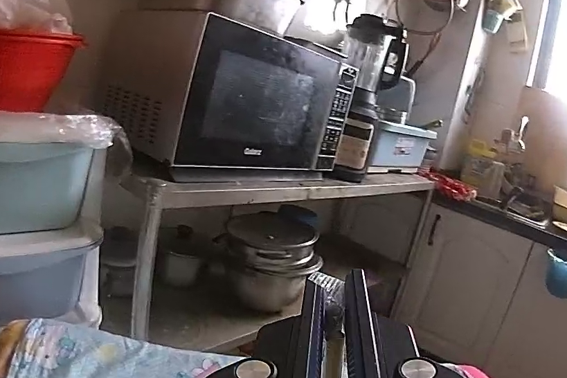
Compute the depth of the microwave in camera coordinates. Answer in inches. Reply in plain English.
The microwave lies at roughly 26.7 inches from the camera.
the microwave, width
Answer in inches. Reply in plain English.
To fit around the microwave, the fingers should spread 11.0 inches.
